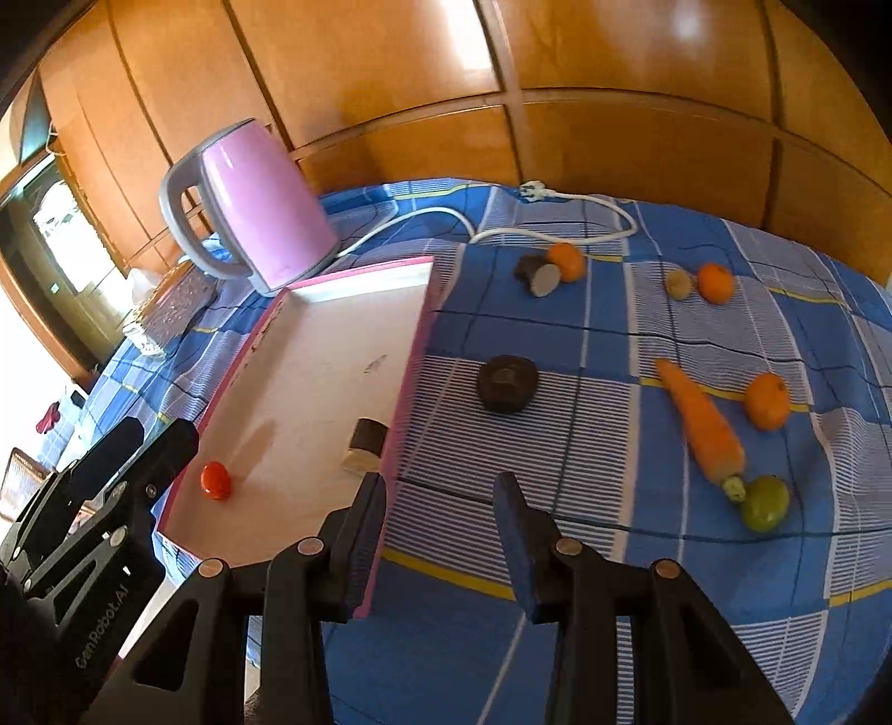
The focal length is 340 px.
### Tracing a straight line with your finger from the pink kettle toward the carrot, do you move right or left?
A. left
B. right
B

### If this photo were placed immediately to the right of another photo, would the carrot be closer to the join than to this photo's outer edge?
A. no
B. yes
A

### Measured horizontally, which side edge of the photo is a shorter distance from the pink kettle: left or right?
A. right
B. left
B

### For a person facing the camera, which one is on their right, the dark round fruit at pixel x=508, y=383 or the red tomato at pixel x=215, y=480?
A. the dark round fruit
B. the red tomato
B

